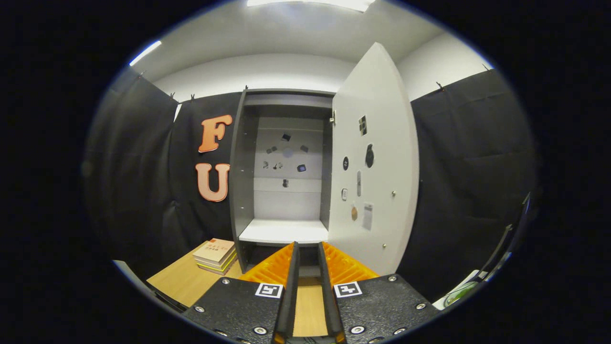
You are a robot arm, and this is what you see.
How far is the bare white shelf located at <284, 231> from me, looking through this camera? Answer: Somewhere near 54.7 cm.
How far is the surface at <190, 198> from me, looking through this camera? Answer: Somewhere near 82.1 cm.
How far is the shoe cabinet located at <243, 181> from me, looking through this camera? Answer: Somewhere near 54.1 cm.
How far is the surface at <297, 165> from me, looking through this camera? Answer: Somewhere near 74.9 cm.
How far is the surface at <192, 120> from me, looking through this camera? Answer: Somewhere near 83.9 cm.
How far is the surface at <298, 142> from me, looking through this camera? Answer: Somewhere near 75.4 cm.
